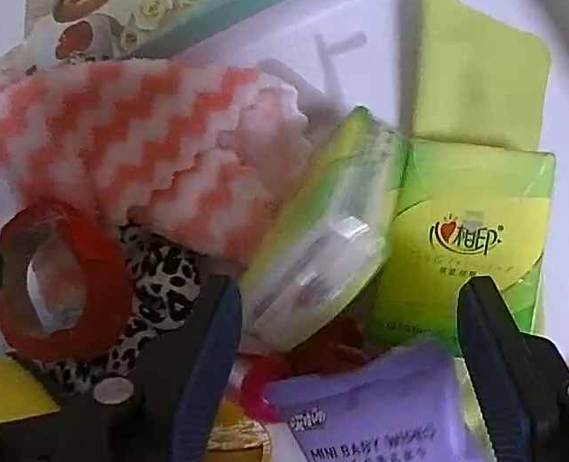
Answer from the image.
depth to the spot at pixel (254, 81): 18cm
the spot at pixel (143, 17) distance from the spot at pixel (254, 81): 10cm
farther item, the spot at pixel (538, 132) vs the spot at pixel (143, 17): the spot at pixel (143, 17)
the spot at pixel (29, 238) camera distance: 17cm
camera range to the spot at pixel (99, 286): 16cm
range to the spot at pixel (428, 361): 13cm
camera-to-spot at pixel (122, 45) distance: 24cm
